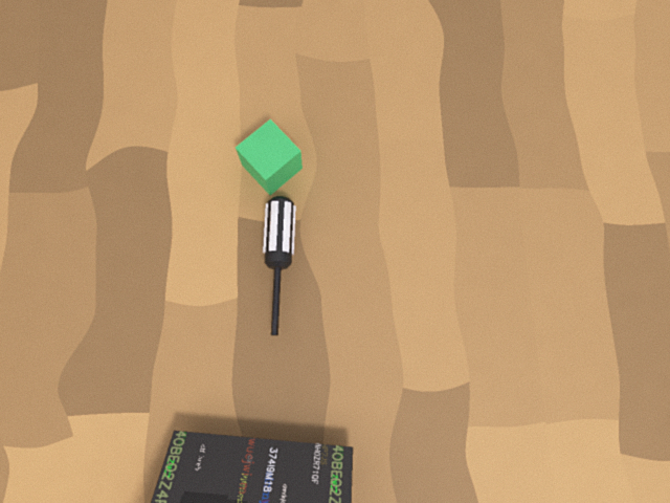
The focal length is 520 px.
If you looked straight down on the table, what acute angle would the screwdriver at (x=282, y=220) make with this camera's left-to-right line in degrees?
89°.
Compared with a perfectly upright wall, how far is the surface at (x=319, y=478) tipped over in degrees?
54°.
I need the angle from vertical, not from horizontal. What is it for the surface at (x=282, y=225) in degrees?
82°.
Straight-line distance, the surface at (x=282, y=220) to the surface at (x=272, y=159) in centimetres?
4 cm.
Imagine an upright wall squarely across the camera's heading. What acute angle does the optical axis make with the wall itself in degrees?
13°.
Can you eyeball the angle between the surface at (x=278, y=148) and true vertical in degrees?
90°.
